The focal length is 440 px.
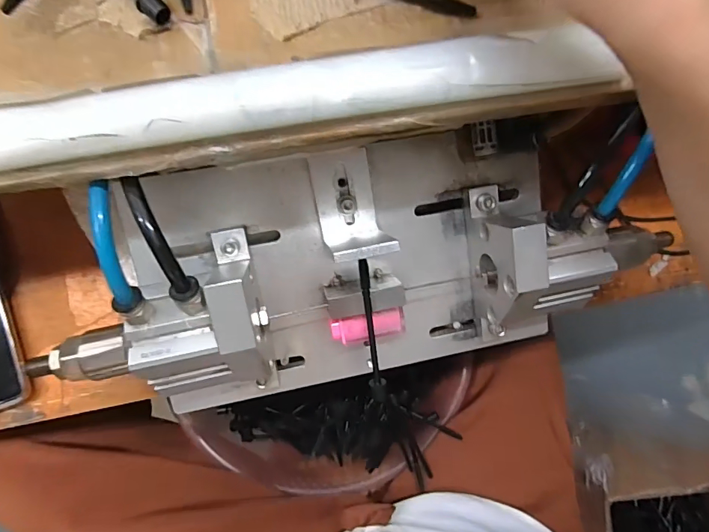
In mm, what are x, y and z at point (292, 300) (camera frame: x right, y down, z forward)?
(-42, 23, 296)

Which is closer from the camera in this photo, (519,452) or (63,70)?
(63,70)

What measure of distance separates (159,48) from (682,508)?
0.956 meters

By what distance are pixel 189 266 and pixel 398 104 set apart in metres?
0.167

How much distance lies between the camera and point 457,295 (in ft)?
1.024

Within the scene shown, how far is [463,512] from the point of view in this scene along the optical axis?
0.421 meters

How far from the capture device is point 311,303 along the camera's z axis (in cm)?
29.9

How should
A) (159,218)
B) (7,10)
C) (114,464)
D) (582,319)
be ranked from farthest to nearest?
(582,319) → (114,464) → (159,218) → (7,10)

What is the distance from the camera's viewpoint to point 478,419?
0.480m

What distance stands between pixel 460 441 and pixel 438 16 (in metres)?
0.420

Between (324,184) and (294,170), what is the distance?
2.2 centimetres

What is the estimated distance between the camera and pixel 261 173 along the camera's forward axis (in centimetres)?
28.1

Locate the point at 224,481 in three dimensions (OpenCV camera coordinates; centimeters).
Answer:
(-13.5, 22.4, 45.9)

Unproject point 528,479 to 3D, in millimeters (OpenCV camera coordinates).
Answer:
(179, 218, 446)

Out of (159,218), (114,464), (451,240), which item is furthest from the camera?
(114,464)

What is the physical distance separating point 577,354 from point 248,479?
74.9 centimetres

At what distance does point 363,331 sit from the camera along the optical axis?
0.926 feet

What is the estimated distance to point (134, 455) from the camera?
43.4 centimetres

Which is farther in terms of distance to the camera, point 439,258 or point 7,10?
point 439,258

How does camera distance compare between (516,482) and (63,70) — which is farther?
(516,482)

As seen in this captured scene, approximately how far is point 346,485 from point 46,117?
17.49 inches

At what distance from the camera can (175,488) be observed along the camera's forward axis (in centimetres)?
44.1

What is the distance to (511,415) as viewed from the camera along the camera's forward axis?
18.44 inches
